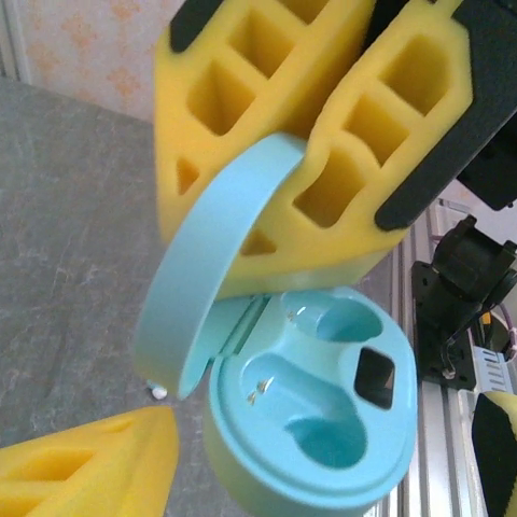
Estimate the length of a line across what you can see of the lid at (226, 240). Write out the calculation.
Actual span ≈ 4.5 cm
Edges: (156, 381), (280, 134)
Apparent span = √((280 - 156)² + (381 - 134)²) = 276 px
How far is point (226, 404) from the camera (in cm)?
7.0
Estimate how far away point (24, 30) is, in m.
0.70
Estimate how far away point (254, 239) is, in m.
0.07
